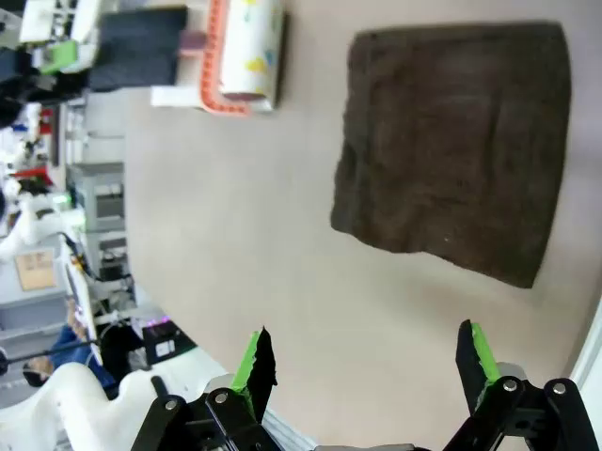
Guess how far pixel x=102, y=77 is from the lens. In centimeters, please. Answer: 24.7
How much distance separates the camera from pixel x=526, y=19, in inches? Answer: 5.7
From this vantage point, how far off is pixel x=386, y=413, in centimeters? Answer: 26.3
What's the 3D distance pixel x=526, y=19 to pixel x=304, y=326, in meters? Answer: 0.312
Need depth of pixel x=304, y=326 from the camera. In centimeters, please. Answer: 32.1
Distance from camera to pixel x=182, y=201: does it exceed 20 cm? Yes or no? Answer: yes
